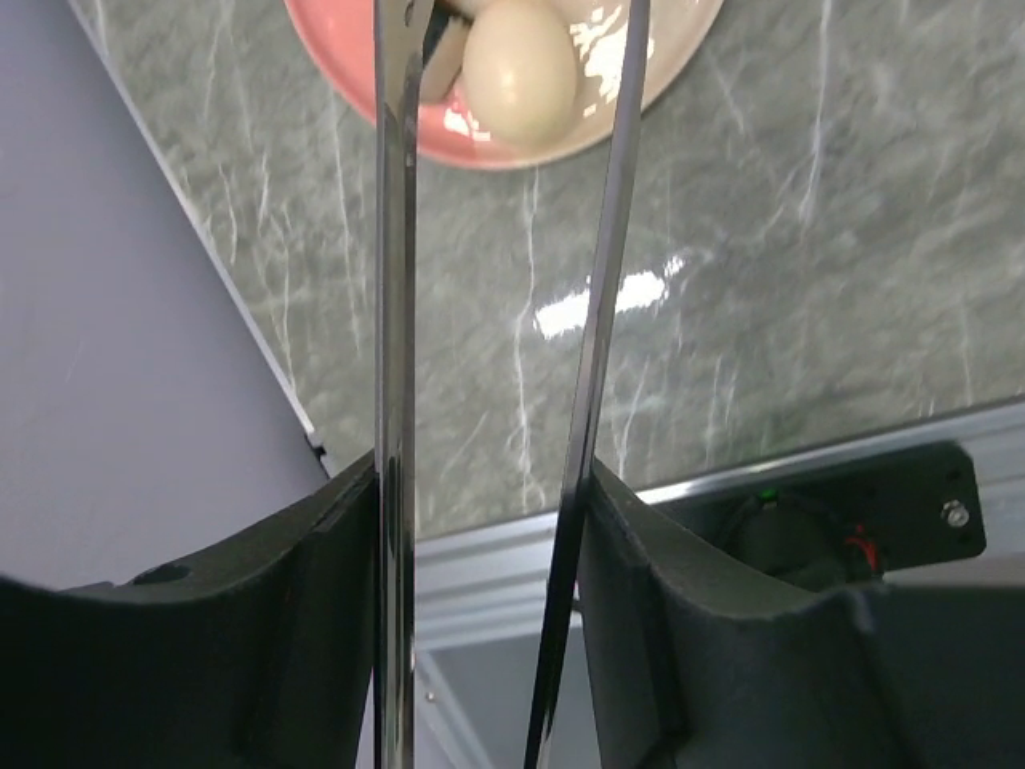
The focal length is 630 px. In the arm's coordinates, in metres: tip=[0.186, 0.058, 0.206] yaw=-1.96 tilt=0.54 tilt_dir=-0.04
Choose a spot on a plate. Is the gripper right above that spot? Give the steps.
Plate: pixel (337, 28)
Going straight down, the gripper lands at: (579, 284)
Offset right in the picture ~ -0.120 m
Offset up in the picture ~ 0.121 m
Picture right, in the arm's axes = (cos(yaw), sin(yaw)) = (cos(-1.96), sin(-1.96)) = (-0.379, -0.925)
Picture up, in the arm's axes = (-sin(yaw), cos(yaw)) = (0.925, -0.379)
Move = offset right * picture right + offset up * picture up = -0.120 * (-0.379, -0.925) + 0.121 * (0.925, -0.379) = (0.157, 0.065) m
New position = tip + move = (0.186, 0.058) + (0.157, 0.065) = (0.343, 0.123) m
Distance to move = sqrt(0.157**2 + 0.065**2) = 0.170 m
Lined up (within 0.02 m)? 0.170 >= 0.02, so no
